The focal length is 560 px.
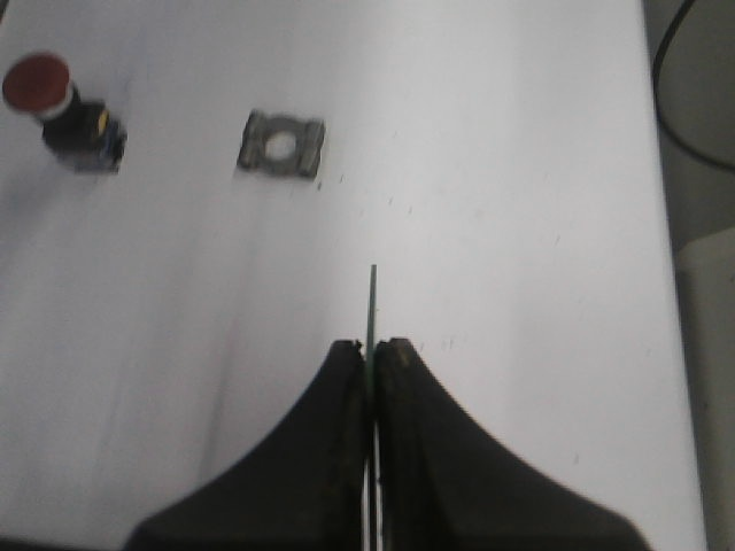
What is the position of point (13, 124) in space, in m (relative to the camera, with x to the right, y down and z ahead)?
(-0.259, -0.091, 0.414)

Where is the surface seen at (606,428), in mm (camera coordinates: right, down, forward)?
(125, 94, 298)

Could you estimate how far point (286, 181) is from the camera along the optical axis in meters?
0.375

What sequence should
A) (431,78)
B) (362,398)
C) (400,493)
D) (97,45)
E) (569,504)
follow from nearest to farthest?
(569,504)
(400,493)
(362,398)
(431,78)
(97,45)

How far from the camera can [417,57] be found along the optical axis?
1.328 feet

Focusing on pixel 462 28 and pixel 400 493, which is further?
pixel 462 28

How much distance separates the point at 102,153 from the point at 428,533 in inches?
14.61

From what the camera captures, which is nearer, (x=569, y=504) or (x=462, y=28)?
(x=569, y=504)

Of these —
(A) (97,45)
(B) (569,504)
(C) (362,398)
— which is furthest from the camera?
(A) (97,45)

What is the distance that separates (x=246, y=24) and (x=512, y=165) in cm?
23.0

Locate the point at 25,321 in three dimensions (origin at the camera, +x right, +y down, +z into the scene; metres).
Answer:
(-0.213, 0.045, 0.354)

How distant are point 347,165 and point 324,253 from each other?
0.064 m

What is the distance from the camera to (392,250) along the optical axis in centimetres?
34.9

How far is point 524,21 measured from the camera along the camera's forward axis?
40.7 centimetres

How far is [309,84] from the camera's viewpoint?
0.405 m

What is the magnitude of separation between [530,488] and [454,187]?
1.009 ft

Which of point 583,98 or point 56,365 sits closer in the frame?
point 56,365

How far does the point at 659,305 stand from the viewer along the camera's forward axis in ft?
1.049

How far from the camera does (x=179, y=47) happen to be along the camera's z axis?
429mm

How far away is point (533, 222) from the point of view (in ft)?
1.139

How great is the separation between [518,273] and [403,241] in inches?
2.82

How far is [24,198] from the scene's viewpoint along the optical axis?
15.29 inches

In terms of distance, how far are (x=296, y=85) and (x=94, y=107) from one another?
0.133 meters
